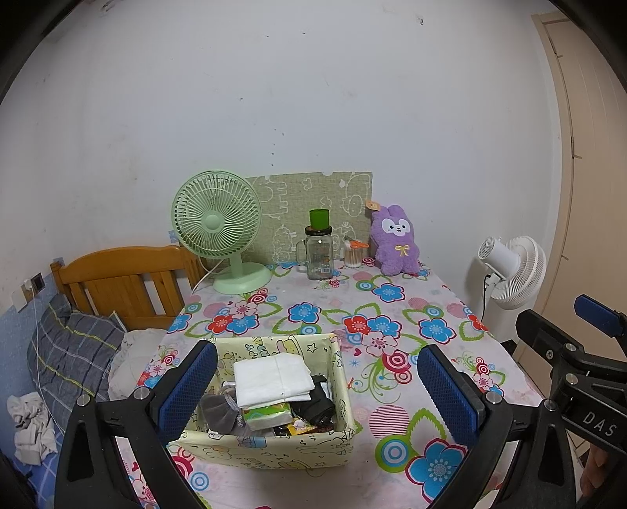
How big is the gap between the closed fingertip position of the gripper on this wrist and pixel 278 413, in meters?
0.160

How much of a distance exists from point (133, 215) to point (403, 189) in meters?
0.931

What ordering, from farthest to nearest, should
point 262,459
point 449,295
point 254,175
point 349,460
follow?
point 254,175 → point 449,295 → point 349,460 → point 262,459

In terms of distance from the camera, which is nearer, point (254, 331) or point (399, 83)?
point (254, 331)

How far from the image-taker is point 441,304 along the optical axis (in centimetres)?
51.7

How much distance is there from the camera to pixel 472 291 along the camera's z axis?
0.900 m

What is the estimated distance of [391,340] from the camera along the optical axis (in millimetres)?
426

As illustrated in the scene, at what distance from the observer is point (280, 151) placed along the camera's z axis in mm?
638

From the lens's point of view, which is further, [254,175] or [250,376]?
[254,175]

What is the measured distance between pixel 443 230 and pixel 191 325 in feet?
2.757

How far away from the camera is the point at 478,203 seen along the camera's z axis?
0.737 meters

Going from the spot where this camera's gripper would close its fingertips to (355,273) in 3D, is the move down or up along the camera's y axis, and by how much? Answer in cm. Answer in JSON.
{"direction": "up", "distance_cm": 3.3}

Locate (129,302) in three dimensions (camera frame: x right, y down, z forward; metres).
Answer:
(-0.764, 0.118, 0.765)

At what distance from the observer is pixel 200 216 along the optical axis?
1.550ft

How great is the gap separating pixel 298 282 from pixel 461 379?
593mm

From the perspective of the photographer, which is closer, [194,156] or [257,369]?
[257,369]

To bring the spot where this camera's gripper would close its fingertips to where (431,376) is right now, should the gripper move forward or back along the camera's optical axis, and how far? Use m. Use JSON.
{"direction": "back", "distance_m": 0.039}

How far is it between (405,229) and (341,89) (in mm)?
469

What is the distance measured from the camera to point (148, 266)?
71.0cm

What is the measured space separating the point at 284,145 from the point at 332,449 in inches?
27.94

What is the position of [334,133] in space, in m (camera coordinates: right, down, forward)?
(0.056, -0.413, 0.624)

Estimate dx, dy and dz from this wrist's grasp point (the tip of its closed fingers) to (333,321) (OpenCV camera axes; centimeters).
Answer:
(3.7, 6.4, 35.9)

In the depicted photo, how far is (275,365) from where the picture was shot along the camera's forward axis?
10.57 inches

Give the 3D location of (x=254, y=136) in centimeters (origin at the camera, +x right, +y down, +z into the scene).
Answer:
(-18.1, -40.3, 60.9)

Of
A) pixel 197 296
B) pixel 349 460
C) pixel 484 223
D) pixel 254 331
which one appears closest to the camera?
pixel 349 460

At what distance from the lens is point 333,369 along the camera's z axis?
10.59 inches

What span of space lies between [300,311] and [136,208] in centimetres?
67.7
